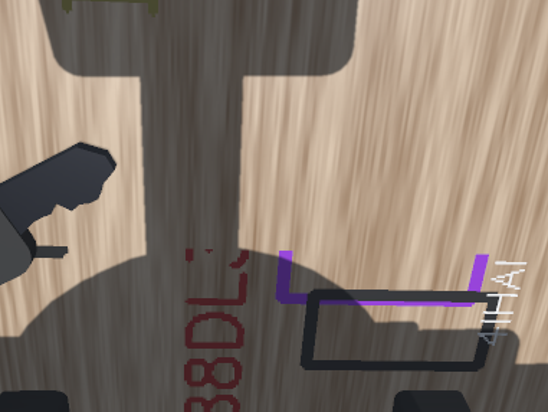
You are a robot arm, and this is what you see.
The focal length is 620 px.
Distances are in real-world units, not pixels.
spatial distance the spot at pixel (338, 359) to the spot at pixel (371, 85) ... 50 millimeters
the spot at pixel (338, 359) depth value ... 113 millimeters
true distance the spot at pixel (337, 404) to the spot at pixel (82, 12) ... 81 millimeters
depth at the spot at pixel (133, 393) ... 112 millimeters
farther object (the spot at pixel (304, 363) | the spot at pixel (82, 12)) ... the spot at pixel (304, 363)
line length the spot at pixel (133, 393) to the spot at pixel (304, 363) ... 32 millimeters
